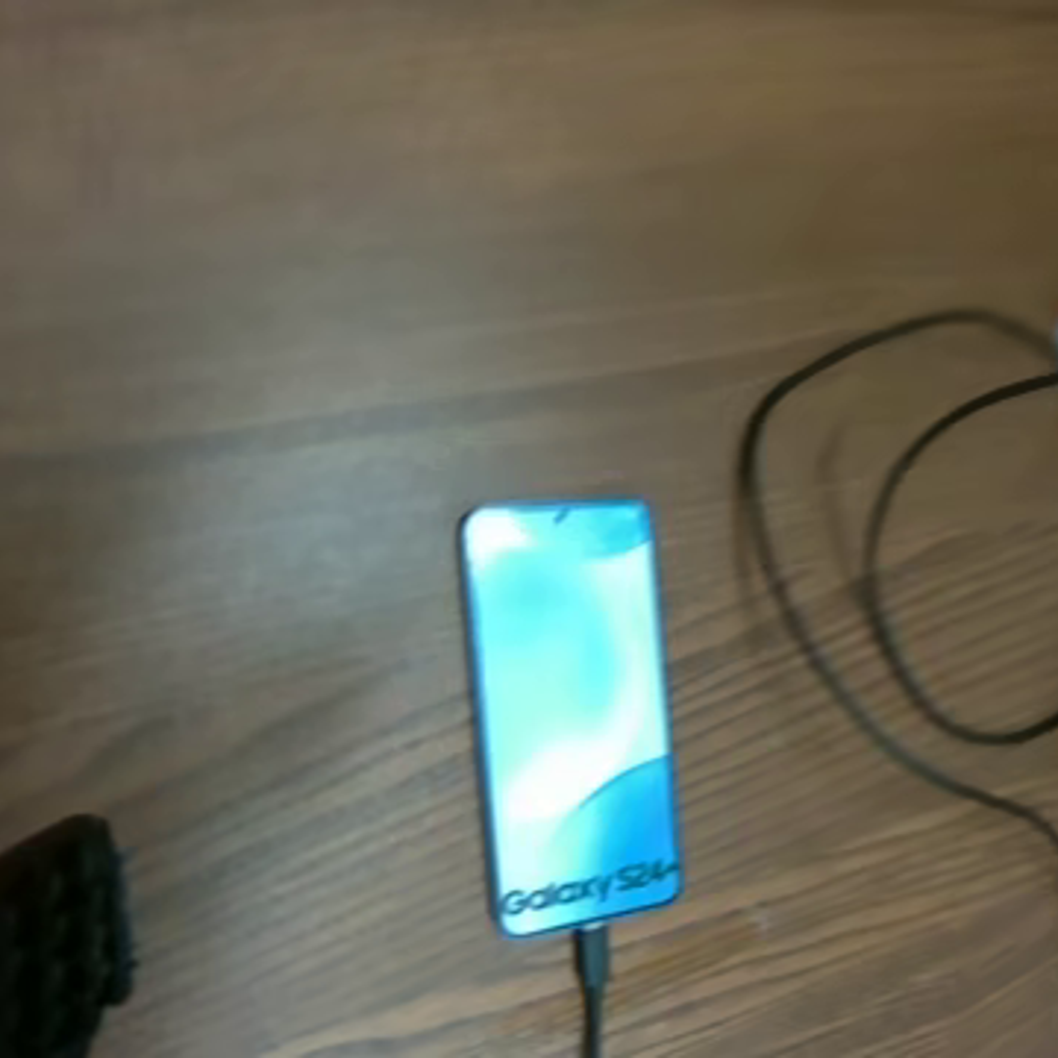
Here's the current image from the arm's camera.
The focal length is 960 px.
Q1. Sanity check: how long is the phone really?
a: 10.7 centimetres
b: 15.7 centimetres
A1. b

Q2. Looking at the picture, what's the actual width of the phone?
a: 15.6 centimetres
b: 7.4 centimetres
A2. b

